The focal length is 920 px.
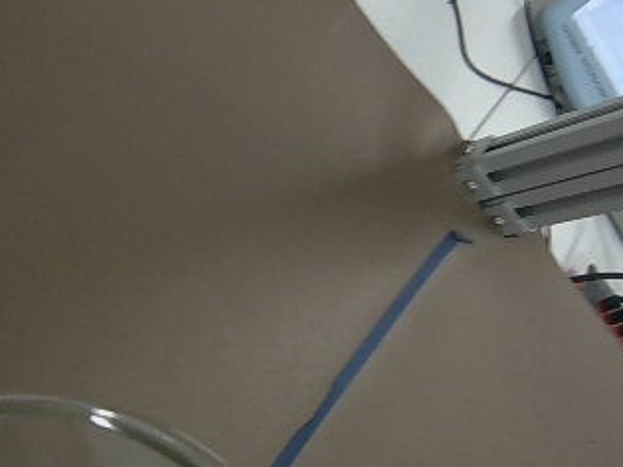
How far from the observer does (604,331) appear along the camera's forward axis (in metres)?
0.703

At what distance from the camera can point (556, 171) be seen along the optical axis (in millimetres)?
565

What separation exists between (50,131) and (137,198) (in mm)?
59

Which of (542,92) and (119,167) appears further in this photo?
(542,92)

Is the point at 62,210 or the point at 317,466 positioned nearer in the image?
the point at 62,210

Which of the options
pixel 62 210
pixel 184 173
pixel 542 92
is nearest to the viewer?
pixel 62 210

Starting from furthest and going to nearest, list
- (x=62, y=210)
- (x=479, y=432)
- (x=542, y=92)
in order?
1. (x=542, y=92)
2. (x=479, y=432)
3. (x=62, y=210)

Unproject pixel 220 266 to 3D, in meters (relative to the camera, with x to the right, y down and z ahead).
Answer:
(-0.052, 0.019, 0.520)

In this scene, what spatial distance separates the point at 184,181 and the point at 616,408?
382 mm

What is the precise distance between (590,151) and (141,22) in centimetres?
27.0

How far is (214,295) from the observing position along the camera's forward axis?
0.515m

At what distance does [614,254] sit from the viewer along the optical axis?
2.553 ft

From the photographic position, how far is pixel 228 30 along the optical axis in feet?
1.808

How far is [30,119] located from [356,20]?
0.246 meters

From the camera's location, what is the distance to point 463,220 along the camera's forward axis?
631 mm

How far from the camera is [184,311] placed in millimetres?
503

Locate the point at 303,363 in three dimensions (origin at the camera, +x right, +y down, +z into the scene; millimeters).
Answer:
(-5, 76, 540)

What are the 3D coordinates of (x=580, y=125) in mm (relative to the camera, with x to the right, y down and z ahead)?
(155, -62, 539)

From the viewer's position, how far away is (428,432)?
582mm

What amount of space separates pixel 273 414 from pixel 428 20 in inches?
13.34

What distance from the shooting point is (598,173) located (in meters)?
0.547

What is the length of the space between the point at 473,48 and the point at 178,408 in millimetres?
395

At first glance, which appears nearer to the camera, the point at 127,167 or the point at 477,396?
the point at 127,167
